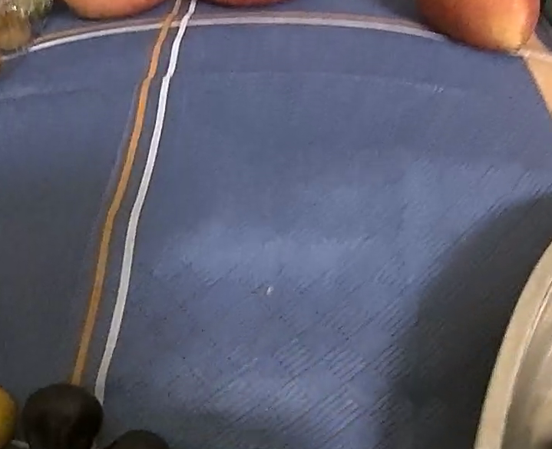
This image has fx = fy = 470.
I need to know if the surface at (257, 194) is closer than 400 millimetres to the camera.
yep
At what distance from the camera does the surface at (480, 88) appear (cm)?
21.3 centimetres
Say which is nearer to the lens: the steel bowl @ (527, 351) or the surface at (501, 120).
the steel bowl @ (527, 351)
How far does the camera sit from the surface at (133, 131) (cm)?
19.7 centimetres
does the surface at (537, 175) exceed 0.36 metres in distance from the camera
nope
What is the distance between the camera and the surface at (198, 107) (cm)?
20.4 centimetres
